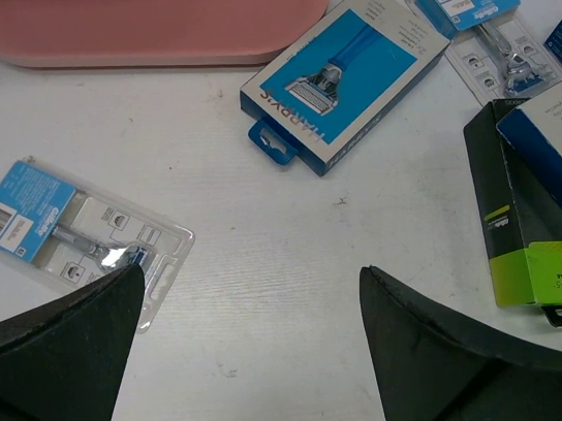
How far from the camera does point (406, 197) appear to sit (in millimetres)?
398

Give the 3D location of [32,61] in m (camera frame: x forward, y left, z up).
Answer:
(0.410, 0.255, 0.153)

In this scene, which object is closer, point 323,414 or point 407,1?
point 323,414

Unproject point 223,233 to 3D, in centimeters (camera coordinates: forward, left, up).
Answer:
(38.3, 5.4, -2.2)

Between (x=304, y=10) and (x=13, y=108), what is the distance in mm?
319

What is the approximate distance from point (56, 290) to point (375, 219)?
0.30 metres

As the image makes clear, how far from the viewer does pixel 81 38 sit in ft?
1.35

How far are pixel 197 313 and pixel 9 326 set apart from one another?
0.28 metres

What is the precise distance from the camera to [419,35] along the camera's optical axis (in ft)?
1.36

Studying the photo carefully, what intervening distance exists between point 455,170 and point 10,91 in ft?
1.53

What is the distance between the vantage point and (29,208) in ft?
1.18

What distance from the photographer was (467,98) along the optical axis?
43.3 centimetres

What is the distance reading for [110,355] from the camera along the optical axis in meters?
0.12

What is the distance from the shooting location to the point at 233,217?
15.25 inches

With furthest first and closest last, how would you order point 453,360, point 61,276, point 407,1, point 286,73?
point 407,1
point 286,73
point 61,276
point 453,360

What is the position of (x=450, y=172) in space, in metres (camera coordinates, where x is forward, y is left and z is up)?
(0.407, -0.168, 0.037)

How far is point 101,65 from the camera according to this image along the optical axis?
0.42m

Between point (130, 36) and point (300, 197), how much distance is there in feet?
0.79

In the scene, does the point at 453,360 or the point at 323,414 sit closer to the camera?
the point at 453,360

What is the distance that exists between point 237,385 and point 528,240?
26.9cm

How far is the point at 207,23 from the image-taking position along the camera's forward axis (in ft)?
1.38

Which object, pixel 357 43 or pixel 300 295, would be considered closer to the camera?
pixel 300 295

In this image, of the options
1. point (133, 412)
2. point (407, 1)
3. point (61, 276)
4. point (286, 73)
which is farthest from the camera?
point (407, 1)
